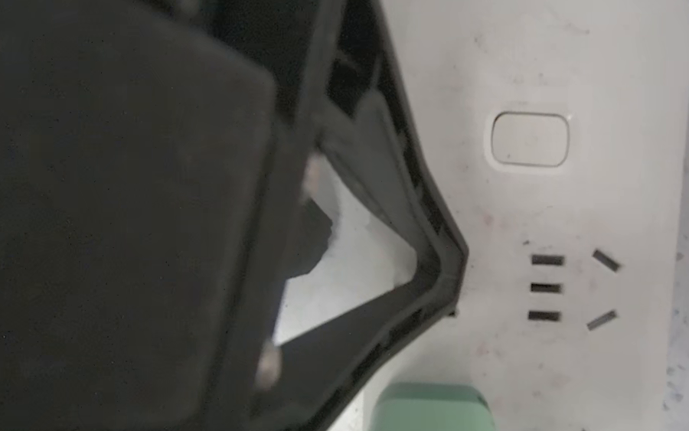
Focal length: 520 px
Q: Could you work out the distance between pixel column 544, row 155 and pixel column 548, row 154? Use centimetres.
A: 0.1 centimetres
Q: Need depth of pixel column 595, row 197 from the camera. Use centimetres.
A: 13.0 centimetres
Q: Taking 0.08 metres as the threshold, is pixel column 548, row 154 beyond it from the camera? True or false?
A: true
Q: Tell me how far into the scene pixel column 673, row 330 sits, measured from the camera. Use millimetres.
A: 136 millimetres
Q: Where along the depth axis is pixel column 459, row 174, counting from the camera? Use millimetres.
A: 136 millimetres
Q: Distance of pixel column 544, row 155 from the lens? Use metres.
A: 0.133 metres
